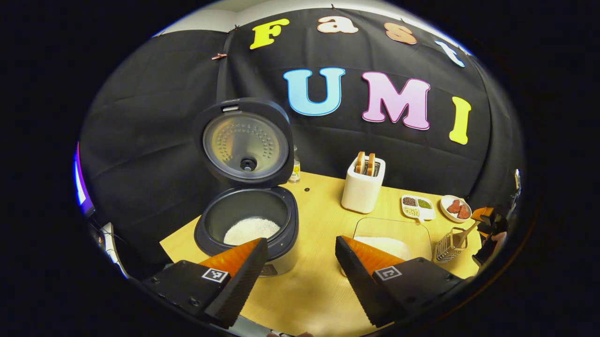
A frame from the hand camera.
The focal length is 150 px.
1. I'd like to know which is nearer the camera: the white toaster at (363, 185) or the spot at pixel (397, 145).
the white toaster at (363, 185)
2. Nearer to camera: the spot at pixel (384, 121), or the black rice cooker at (247, 220)?
the black rice cooker at (247, 220)
3. Which has the lower depth value, the spot at pixel (230, 138) or the spot at pixel (381, 84)?
the spot at pixel (230, 138)
4. Distance of the spot at pixel (354, 146) from camera < 10 inches? (Y/N)
N
5. What's the camera's distance to the spot at pixel (303, 91)? Measure in inches. Roughly is fine.
~26 inches
6. I want to know how far the spot at pixel (256, 81) is from the camera. Measure in inches. Roughly is fine.
~29 inches
